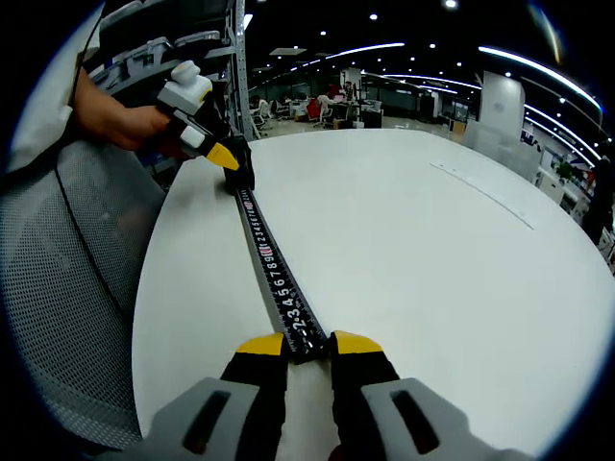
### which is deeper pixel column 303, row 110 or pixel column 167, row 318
pixel column 303, row 110

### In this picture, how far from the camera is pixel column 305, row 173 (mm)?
355

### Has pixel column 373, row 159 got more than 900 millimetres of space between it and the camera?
no

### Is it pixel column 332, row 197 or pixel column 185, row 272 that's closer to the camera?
pixel column 185, row 272

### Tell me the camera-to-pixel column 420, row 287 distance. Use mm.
155

